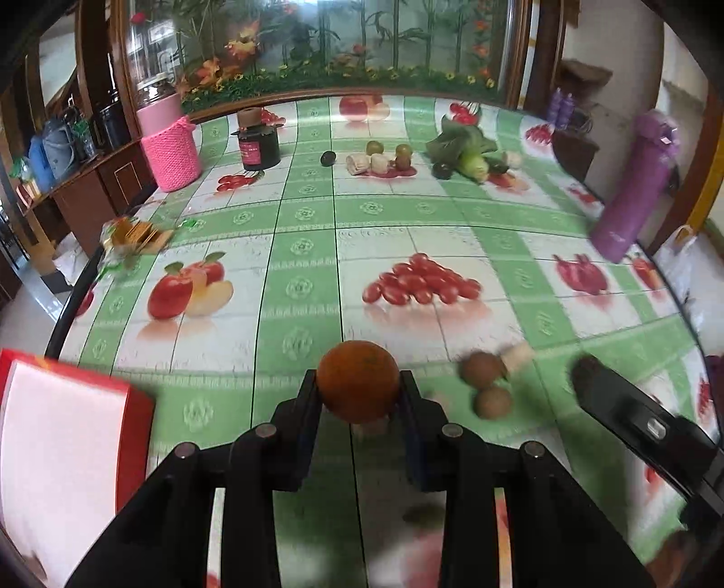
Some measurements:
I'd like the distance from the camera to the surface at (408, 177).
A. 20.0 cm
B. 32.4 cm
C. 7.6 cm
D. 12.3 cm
B. 32.4 cm
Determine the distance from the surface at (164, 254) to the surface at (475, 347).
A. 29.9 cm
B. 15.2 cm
A. 29.9 cm
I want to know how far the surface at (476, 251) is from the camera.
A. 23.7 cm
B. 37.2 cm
A. 23.7 cm
